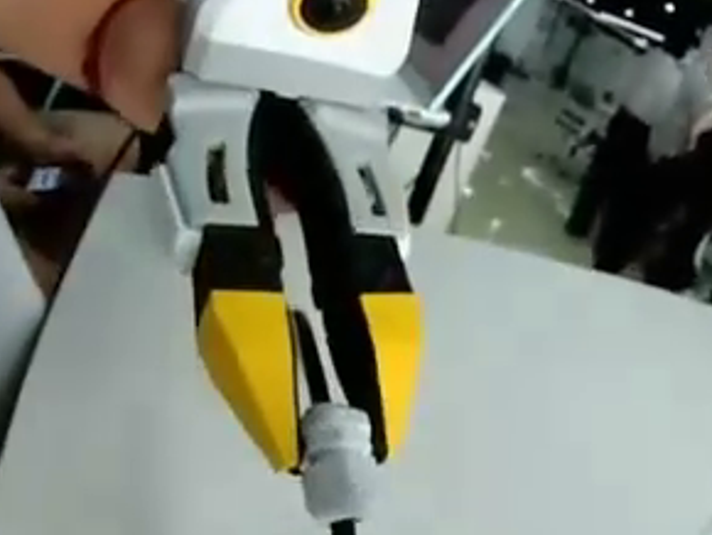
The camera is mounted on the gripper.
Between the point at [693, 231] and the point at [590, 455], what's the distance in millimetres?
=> 2689 millimeters
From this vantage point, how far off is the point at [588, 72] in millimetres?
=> 4643 millimeters
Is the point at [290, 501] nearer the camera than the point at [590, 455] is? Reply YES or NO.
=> YES
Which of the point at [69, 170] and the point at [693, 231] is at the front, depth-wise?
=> The point at [69, 170]
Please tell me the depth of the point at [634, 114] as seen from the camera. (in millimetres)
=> 2680 millimeters
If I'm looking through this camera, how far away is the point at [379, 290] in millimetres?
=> 160 millimeters
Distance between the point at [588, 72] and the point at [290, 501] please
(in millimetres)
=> 5401 millimeters
